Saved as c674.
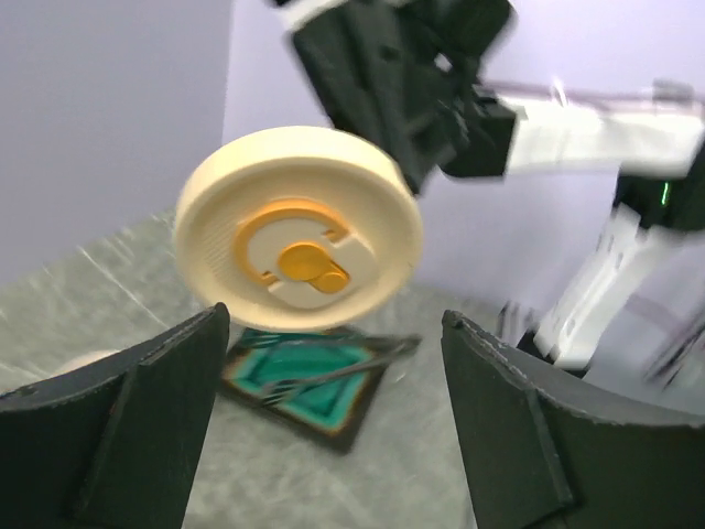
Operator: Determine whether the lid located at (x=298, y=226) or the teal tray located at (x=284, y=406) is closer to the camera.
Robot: the lid
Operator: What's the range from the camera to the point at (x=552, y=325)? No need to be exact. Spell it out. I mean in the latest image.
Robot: fifty-five centimetres
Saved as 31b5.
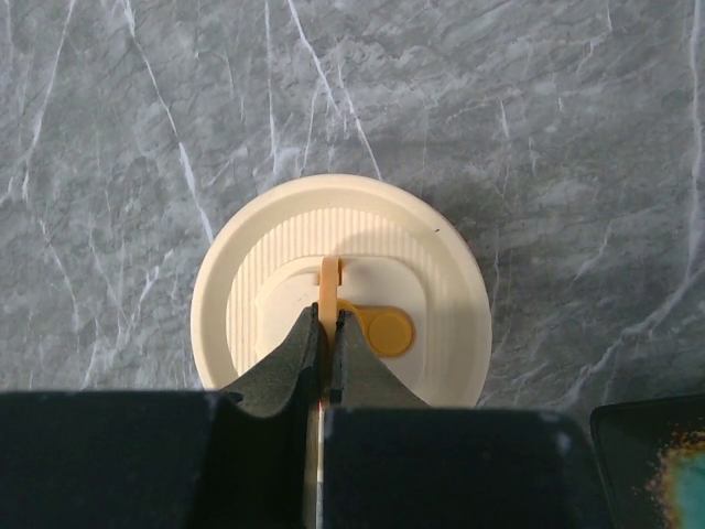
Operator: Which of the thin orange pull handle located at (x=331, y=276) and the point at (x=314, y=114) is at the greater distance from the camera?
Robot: the point at (x=314, y=114)
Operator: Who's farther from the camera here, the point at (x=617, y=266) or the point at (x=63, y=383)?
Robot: the point at (x=63, y=383)
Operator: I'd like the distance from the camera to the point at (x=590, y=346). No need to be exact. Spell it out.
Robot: nineteen centimetres
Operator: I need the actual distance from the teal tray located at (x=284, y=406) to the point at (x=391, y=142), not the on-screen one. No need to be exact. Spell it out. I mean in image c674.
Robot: forty-three centimetres
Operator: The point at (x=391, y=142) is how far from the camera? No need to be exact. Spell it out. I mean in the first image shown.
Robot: twenty centimetres
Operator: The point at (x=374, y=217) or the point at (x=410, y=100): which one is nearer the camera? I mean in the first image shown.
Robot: the point at (x=374, y=217)
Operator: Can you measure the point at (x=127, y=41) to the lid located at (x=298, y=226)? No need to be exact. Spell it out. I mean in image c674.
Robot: sixty-six centimetres
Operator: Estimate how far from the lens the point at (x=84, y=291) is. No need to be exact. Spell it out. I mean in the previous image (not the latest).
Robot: sixty-four centimetres
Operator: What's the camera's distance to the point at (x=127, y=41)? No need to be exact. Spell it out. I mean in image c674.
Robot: sixty-six centimetres
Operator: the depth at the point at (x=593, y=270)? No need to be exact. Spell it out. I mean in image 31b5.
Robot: nineteen centimetres
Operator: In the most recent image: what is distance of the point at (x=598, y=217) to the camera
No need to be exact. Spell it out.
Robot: nineteen centimetres
